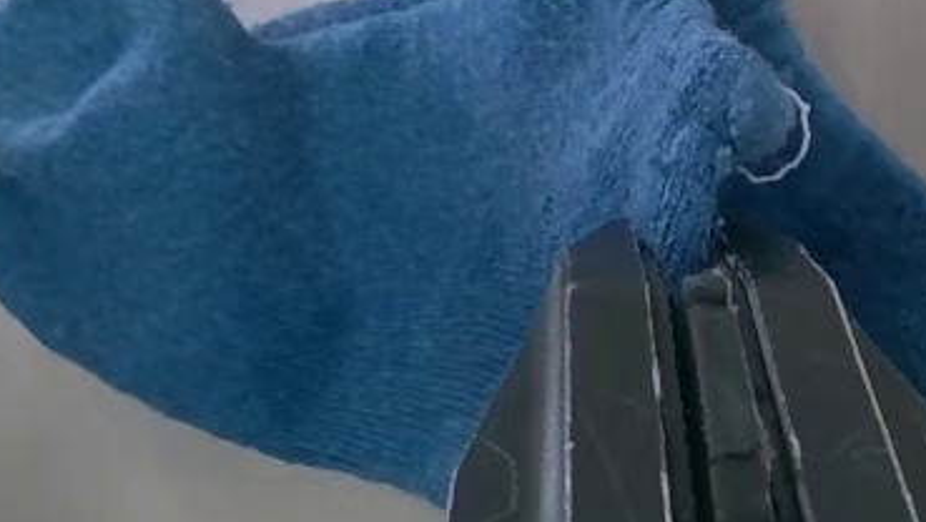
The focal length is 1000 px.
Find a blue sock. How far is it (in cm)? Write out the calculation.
Pixel: (292, 234)
Edge pixels: (348, 20), (409, 488)
Size in pixels = sqrt((409 - 348)^2 + (488 - 20)^2) = 472 px
Actual size ≈ 7.2 cm
Depth = focal length * actual size / size in pixels = 1000 * 7.2 / 472 = 15.3 cm
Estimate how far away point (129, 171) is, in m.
0.152
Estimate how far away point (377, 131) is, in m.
0.150
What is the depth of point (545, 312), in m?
0.075
